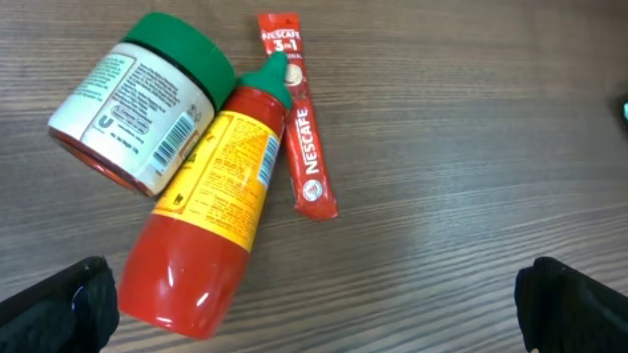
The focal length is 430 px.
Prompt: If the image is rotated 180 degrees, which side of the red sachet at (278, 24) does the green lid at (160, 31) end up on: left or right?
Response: right

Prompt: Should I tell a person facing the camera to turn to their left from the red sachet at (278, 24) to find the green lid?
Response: no

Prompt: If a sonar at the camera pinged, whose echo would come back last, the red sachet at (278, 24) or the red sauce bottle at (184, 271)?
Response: the red sachet

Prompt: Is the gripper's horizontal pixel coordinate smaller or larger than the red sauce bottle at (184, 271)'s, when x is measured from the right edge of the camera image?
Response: smaller

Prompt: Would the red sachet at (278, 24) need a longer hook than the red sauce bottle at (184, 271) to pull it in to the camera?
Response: yes

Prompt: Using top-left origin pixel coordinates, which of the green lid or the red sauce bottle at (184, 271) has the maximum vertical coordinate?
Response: the red sauce bottle

